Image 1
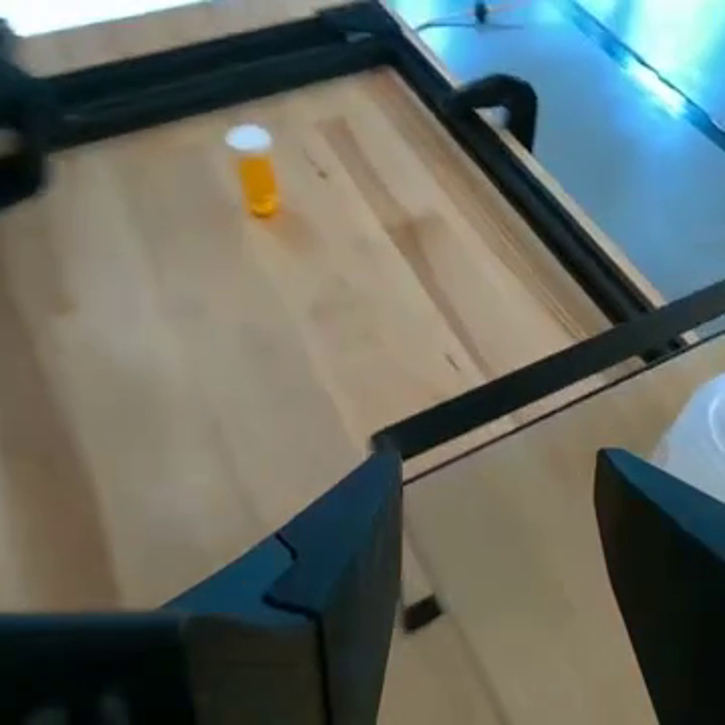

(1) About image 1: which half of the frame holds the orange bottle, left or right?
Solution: left
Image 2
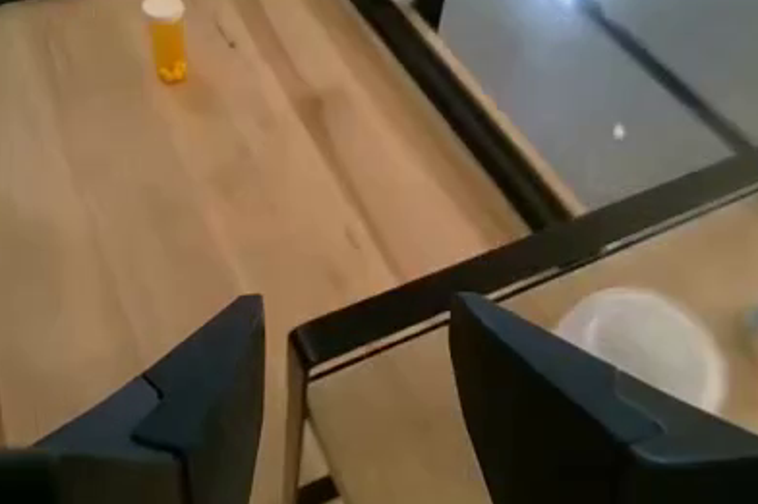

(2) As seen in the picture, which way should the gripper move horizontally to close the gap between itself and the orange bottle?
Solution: left
